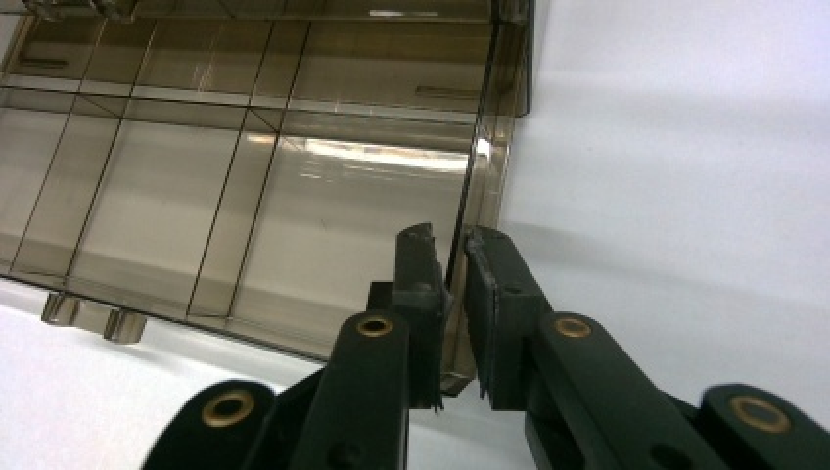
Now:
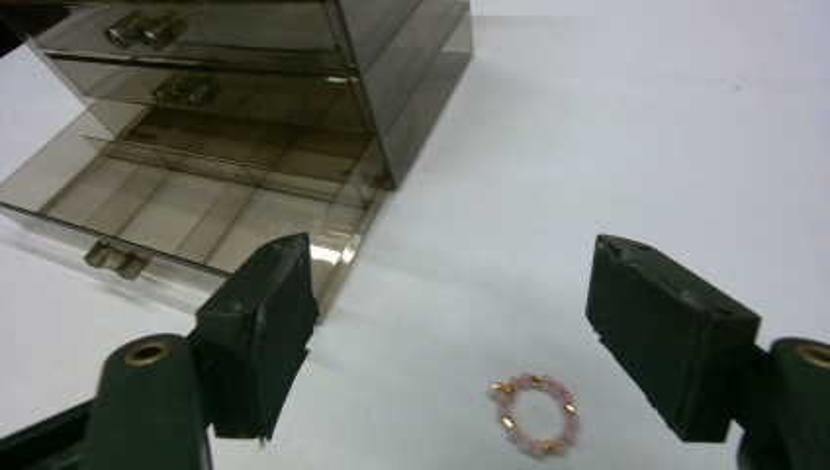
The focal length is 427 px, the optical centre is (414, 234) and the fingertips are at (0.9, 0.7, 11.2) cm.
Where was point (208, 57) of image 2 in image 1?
out of view
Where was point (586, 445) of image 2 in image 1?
out of view
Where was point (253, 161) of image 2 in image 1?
[258, 88]
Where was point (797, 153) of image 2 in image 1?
out of view
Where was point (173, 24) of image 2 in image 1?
out of view
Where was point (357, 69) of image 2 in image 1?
out of view
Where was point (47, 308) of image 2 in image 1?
[21, 385]
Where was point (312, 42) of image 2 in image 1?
out of view
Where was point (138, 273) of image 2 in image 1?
[142, 332]
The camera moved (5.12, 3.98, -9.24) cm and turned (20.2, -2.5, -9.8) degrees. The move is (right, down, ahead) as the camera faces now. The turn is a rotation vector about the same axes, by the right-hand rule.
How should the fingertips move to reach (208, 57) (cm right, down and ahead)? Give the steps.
Same point in image 1: out of view, so can't triangulate
Depth by eye ~ 20.1 cm
Right of the camera = (x - centre x) * depth / focal length = (208 - 414) * 20.1 / 427 = -9.7 cm
Down from the camera = (y - centre y) * depth / focal length = (57 - 234) * 20.1 / 427 = -8.3 cm
Offset = (right, down, depth) - fingertips = (-9.7, -8.3, 20.1) - (0.9, 0.7, 11.2) = (-10.6, -9.0, 8.9) cm
Between the fingers? no
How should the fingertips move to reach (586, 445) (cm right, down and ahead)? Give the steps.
Same point in image 1: out of view, so can't triangulate
Depth by eye ~ 14.0 cm
Right of the camera = (x - centre x) * depth / focal length = (586 - 414) * 14.0 / 427 = 5.6 cm
Down from the camera = (y - centre y) * depth / focal length = (445 - 234) * 14.0 / 427 = 6.9 cm
Offset = (right, down, depth) - fingertips = (5.6, 6.9, 14.0) - (0.9, 0.7, 11.2) = (4.7, 6.2, 2.8) cm
Between the fingers? no
